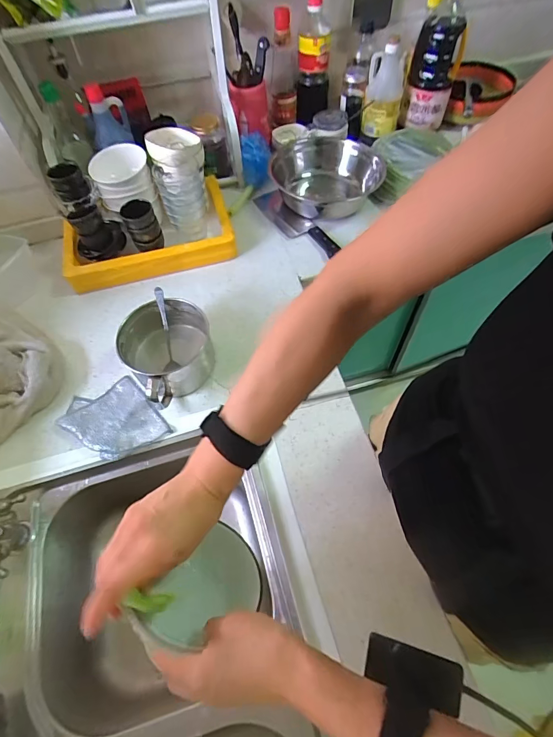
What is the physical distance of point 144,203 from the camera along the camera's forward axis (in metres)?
0.72

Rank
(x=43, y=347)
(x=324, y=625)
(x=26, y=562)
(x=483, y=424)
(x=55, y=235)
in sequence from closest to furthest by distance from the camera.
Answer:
1. (x=483, y=424)
2. (x=324, y=625)
3. (x=26, y=562)
4. (x=43, y=347)
5. (x=55, y=235)

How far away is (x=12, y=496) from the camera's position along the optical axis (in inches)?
21.36

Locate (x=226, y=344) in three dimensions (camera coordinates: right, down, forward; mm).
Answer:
(-92, -45, 694)

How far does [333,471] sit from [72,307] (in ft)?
1.99

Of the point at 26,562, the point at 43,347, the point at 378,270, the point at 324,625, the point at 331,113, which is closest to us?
the point at 378,270

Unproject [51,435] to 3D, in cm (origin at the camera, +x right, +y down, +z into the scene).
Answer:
(-36.3, 10.8, 60.8)

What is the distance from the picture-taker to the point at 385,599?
0.47 m

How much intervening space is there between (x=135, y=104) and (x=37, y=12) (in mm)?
238

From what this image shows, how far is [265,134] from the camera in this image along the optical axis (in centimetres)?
99.9

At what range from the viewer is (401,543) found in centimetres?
50.3

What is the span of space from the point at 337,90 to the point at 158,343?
0.88 meters

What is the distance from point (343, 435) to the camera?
0.58 metres

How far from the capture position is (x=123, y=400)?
62.7 cm

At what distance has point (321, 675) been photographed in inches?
10.04

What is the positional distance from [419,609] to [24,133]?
1122mm

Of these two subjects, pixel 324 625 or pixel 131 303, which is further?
pixel 131 303

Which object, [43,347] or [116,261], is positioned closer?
[43,347]

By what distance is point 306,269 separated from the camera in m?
0.77

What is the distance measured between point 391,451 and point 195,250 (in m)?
0.55

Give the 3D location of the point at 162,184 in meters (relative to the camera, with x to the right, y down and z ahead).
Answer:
(-0.199, -0.321, 0.658)

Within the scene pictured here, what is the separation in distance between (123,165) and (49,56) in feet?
0.85

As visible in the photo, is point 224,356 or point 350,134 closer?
point 224,356
